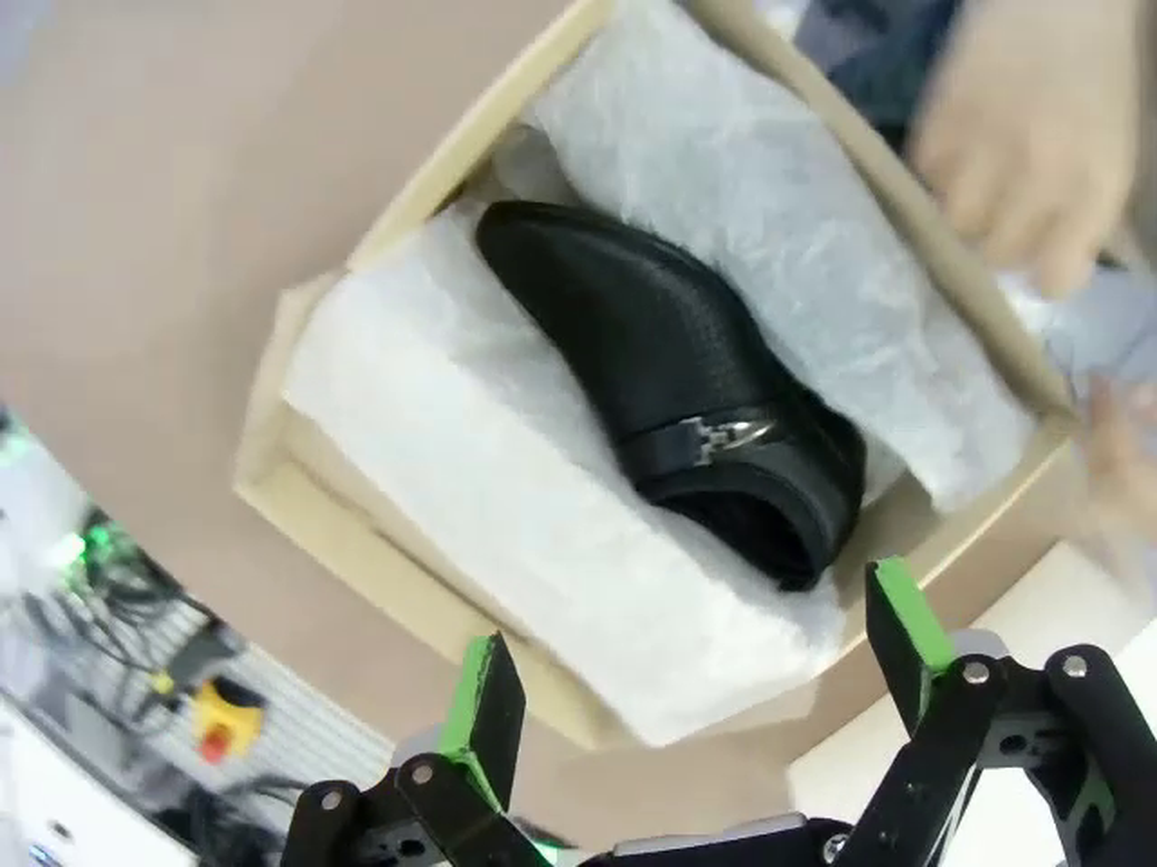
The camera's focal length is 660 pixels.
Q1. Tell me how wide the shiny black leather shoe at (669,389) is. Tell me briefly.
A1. Just about 9.7 cm.

